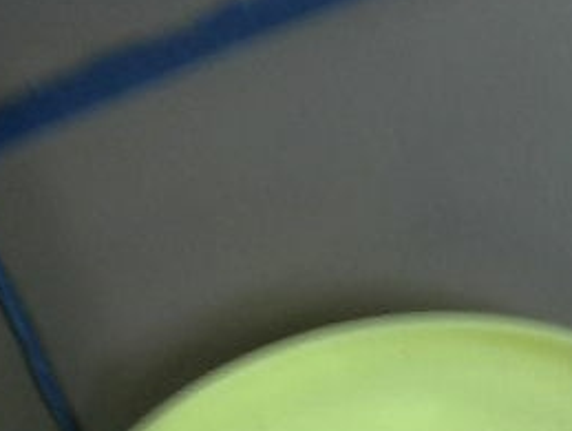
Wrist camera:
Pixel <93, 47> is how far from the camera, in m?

It's 0.239 m away.

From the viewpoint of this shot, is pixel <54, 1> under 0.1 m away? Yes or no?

no

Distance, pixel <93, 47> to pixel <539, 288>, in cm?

Roughly 12.5 cm.

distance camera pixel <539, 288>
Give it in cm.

Roughly 26.5 cm from the viewpoint.

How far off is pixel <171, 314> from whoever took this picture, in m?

0.251 m, roughly.

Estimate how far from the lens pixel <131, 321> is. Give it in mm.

250 mm or so.

